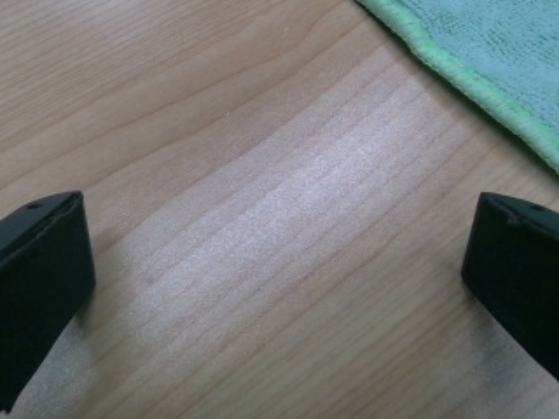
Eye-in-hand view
Which one's nearer, the spot at (383, 365) or the spot at (77, 96)?
The spot at (383, 365).
How far back is the spot at (128, 107) relative to the spot at (156, 327), as seen by the camera (inches)?
by 0.9 inches
Range to the spot at (217, 161) (inches)?
Roughly 4.3 inches.
